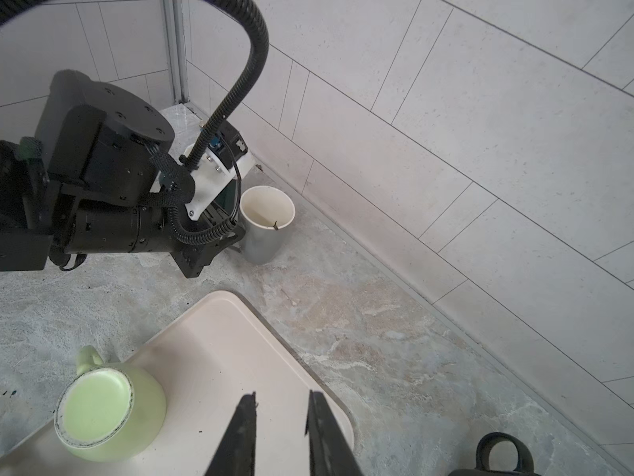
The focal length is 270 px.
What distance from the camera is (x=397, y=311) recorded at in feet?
1.566

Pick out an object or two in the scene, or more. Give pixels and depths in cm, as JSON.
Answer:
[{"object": "black mug", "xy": [483, 455], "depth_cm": 36.2}, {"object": "tray", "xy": [244, 350], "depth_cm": 35.2}, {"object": "green mug", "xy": [107, 411], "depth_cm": 19.2}]

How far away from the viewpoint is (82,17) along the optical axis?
0.445m

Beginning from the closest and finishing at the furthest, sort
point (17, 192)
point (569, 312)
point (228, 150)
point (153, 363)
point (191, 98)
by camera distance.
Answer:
point (17, 192) → point (228, 150) → point (153, 363) → point (569, 312) → point (191, 98)

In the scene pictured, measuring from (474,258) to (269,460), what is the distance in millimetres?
401

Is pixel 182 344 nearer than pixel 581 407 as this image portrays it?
Yes

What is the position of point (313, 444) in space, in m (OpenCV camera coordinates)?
(-0.001, 0.052, 0.068)

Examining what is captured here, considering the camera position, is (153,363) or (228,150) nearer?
(228,150)

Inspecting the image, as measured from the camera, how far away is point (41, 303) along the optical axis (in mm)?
301

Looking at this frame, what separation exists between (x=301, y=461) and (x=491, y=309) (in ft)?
1.226

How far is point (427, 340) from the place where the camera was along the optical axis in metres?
0.463

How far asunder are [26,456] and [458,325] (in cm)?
63.6

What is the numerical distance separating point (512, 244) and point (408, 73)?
264mm

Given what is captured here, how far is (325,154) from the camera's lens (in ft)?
1.711

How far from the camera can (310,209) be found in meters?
0.559

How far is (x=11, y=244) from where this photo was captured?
5.51 inches

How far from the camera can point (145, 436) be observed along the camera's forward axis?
9.42 inches

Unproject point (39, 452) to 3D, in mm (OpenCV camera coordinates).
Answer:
(-287, 207, 225)
